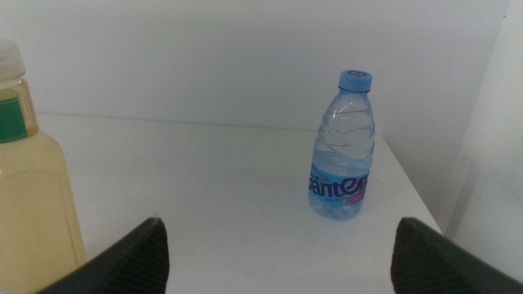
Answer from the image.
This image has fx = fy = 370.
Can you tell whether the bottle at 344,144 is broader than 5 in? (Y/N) N.
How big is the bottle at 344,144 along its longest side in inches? I'd put the bottle at 344,144 at 6.4 in.
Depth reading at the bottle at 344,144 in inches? I'd estimate 14.6 in.
